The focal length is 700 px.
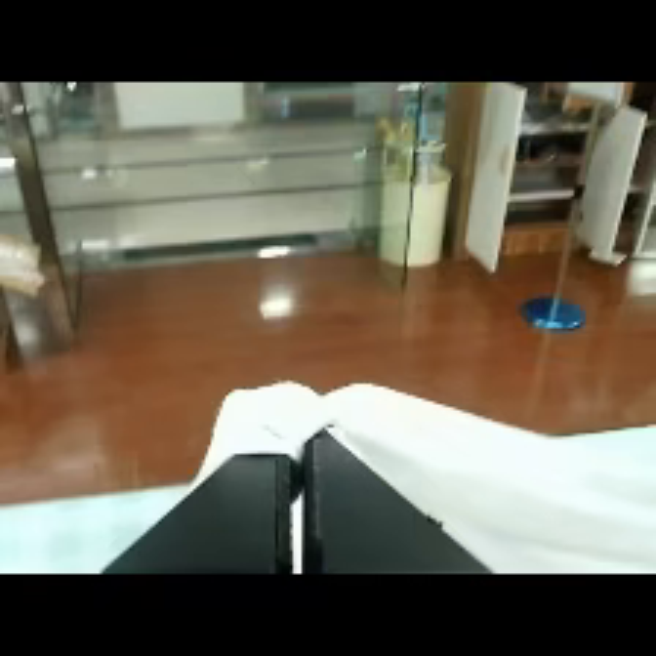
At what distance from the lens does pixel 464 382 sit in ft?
3.920

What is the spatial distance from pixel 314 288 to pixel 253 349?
0.260 metres

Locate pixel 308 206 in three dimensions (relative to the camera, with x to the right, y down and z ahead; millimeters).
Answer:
(7, -299, 1583)

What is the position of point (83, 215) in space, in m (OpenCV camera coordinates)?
(-0.462, -0.258, 1.463)

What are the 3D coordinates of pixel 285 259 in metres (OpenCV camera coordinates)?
(-0.045, -0.181, 1.587)

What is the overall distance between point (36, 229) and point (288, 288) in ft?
1.667

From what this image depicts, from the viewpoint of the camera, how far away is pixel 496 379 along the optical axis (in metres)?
1.201

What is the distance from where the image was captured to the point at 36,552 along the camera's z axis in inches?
34.51

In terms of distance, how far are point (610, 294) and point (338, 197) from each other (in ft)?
2.023

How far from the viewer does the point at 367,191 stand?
5.240ft

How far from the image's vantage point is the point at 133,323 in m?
1.348

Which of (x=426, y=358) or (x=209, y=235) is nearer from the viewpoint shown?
(x=426, y=358)

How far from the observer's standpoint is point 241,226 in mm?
1576

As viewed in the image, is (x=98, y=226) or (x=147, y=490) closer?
(x=147, y=490)

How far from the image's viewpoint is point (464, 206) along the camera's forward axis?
5.236ft

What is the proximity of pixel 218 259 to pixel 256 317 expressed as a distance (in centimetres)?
26.4

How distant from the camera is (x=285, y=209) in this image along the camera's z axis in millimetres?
1577

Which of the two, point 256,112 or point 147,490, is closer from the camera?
point 147,490

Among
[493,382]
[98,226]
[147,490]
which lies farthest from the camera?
[98,226]

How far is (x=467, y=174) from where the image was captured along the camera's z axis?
1560mm

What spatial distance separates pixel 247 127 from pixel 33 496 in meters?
0.869

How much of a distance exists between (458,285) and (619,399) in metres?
0.446

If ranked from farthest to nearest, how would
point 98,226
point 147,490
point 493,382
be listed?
1. point 98,226
2. point 493,382
3. point 147,490
